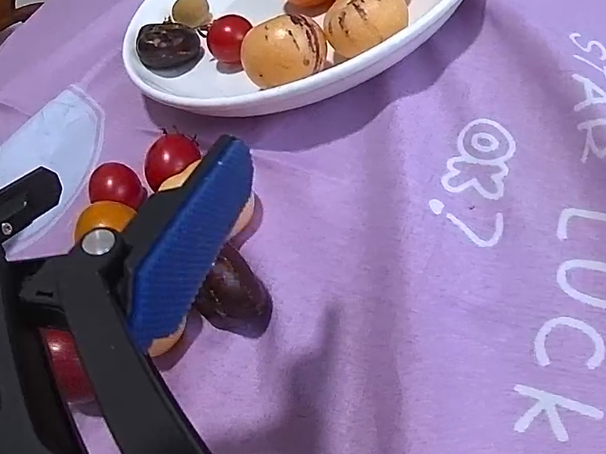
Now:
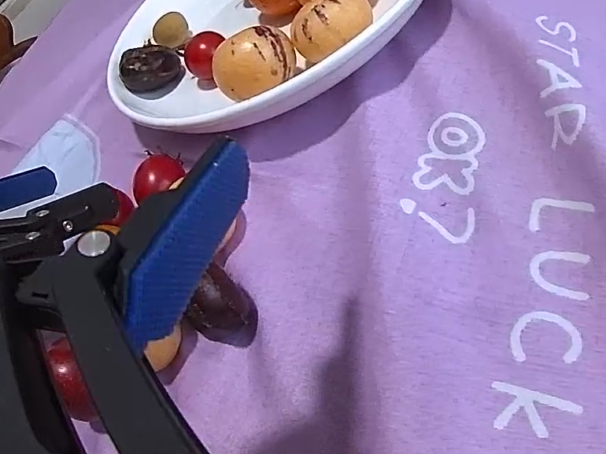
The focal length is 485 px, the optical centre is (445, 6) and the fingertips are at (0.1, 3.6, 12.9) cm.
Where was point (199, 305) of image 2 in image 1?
[215, 293]
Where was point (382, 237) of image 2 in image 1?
[410, 235]
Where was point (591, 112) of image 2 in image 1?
out of view
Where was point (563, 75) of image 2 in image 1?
[598, 90]
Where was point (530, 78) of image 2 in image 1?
[563, 91]
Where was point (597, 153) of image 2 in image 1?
out of view
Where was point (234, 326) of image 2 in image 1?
[247, 317]
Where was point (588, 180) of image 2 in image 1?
out of view
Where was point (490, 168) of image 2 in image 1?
[519, 175]
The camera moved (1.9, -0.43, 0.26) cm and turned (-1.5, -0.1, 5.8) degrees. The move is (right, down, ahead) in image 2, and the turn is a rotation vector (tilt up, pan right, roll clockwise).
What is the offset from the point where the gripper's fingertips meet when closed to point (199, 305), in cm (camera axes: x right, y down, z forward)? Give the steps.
In image 1: (215, 293)
Lens distortion: too large to triangulate
Estimated depth ≈ 13.1 cm
Right of the camera ≈ -8.7 cm
Down from the camera ≈ 10.6 cm
From the fingertips = (right, down, depth) − fingertips = (-8.7, 10.6, 13.1) − (0.1, 3.6, 12.9) = (-8.8, 7.0, 0.2) cm
Would the fingertips close on that exact spot? no
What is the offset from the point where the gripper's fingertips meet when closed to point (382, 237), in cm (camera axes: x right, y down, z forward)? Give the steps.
In image 1: (410, 235)
Lens distortion: too large to triangulate
Estimated depth ≈ 17.0 cm
Right of the camera ≈ -2.4 cm
Down from the camera ≈ 8.9 cm
From the fingertips = (right, down, depth) − fingertips = (-2.4, 8.9, 17.0) − (0.1, 3.6, 12.9) = (-2.5, 5.3, 4.1) cm
Would the fingertips close on that exact spot? no
